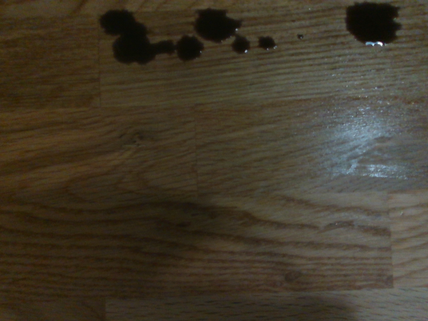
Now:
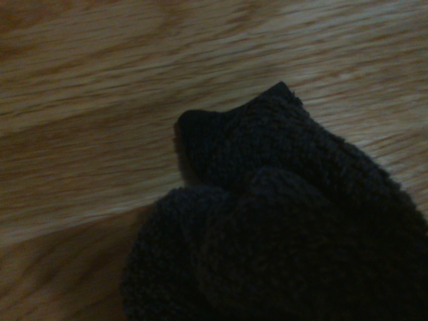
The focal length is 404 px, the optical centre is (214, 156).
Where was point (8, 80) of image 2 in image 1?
out of view
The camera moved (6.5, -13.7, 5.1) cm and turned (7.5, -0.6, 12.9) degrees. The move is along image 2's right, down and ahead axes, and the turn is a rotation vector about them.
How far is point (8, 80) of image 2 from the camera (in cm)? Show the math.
In image 1: out of view, so can't triangulate
Estimated depth: about 20.1 cm
